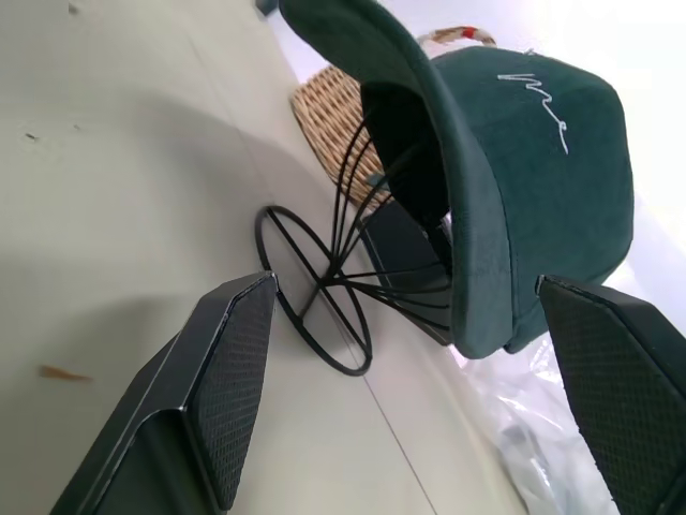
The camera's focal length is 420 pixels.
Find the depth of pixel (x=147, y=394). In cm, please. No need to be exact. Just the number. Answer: 6
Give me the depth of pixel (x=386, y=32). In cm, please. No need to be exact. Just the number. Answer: 12
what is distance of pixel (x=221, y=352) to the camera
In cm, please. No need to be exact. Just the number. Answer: 7
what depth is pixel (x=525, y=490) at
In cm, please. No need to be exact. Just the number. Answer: 46
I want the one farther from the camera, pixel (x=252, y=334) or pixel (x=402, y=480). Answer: pixel (x=402, y=480)
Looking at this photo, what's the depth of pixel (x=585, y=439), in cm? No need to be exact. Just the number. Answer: 8
